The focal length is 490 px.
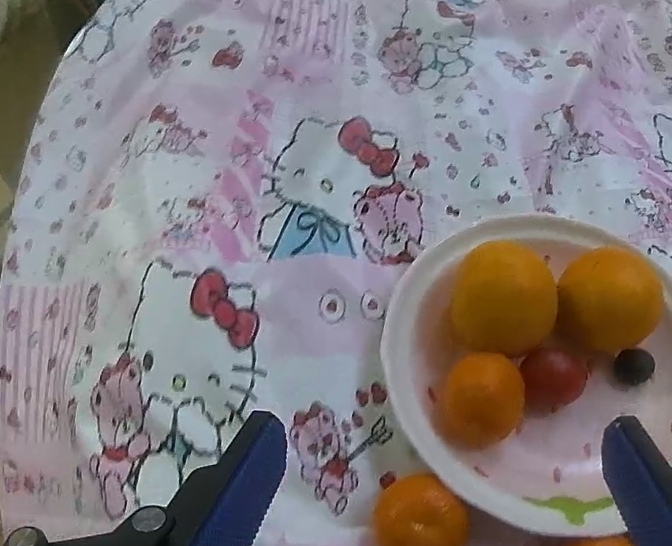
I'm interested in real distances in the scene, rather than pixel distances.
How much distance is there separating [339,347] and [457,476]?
90 millimetres

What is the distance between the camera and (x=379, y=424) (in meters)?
0.232

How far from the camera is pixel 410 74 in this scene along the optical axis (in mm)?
396

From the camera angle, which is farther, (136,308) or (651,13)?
(651,13)

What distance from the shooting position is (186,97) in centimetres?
35.2

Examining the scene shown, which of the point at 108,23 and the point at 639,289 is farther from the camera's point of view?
the point at 108,23

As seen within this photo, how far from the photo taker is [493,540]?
0.647ft

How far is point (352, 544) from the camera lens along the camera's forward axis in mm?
200

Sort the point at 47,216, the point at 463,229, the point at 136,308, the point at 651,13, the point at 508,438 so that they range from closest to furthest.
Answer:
the point at 508,438
the point at 136,308
the point at 463,229
the point at 47,216
the point at 651,13

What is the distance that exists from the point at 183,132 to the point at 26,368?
19.4 centimetres

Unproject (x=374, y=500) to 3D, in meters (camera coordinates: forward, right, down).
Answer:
(0.213, 0.015, 0.108)

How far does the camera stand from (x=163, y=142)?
0.321m

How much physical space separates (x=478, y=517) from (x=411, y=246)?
0.526 feet

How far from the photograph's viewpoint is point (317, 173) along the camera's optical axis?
0.320 metres

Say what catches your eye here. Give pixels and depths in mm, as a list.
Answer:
- dark grape [633,366]: 234 mm
- cherry tomato [555,379]: 221 mm
- pink cartoon tablecloth [314,119]: 356 mm
- small mandarin [483,397]: 206 mm
- white plate [395,330]: 243 mm

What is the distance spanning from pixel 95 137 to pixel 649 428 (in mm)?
425

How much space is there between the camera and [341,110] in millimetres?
362

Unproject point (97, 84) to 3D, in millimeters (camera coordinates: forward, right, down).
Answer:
(334, -197, -146)
